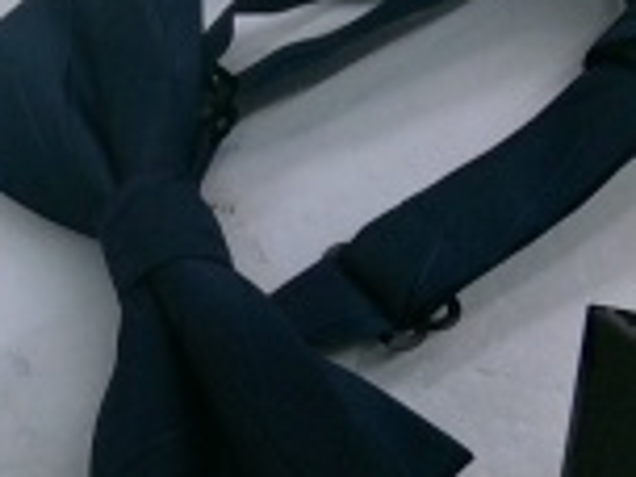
Quick one: depth of the spot at pixel (215, 416) (cm)? Leave out the unit. 11.5
Do you think the spot at pixel (194, 328) or the spot at pixel (621, 77) is closer to the camera? spot at pixel (194, 328)
Report the depth value at the spot at pixel (110, 303). I need it in cm. Leave out the unit. 14.3
What's the z-distance of the spot at pixel (307, 60) from the camera (cm)? Leave out the unit. 16.1
